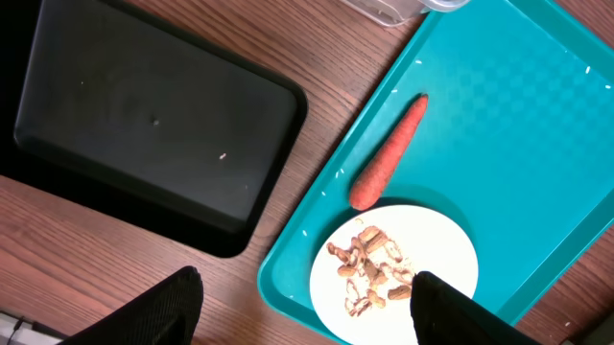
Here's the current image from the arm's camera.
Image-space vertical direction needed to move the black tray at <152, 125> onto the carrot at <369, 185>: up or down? down
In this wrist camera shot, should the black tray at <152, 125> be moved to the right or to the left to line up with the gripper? right
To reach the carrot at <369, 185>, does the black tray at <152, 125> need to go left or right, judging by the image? right
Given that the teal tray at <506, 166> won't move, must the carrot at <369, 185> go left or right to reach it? right
